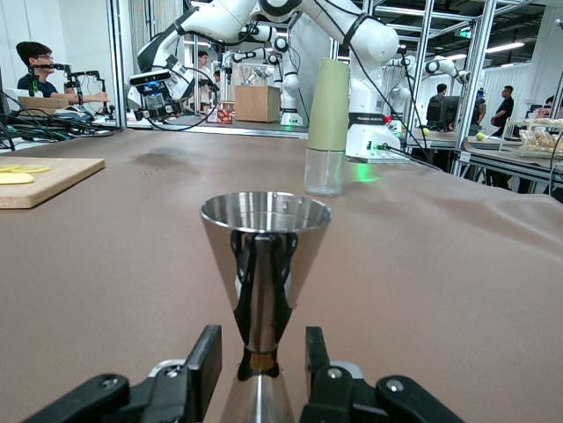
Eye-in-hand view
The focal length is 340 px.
Is the jigger less than 19 cm away from the gripper tips or not? -> yes
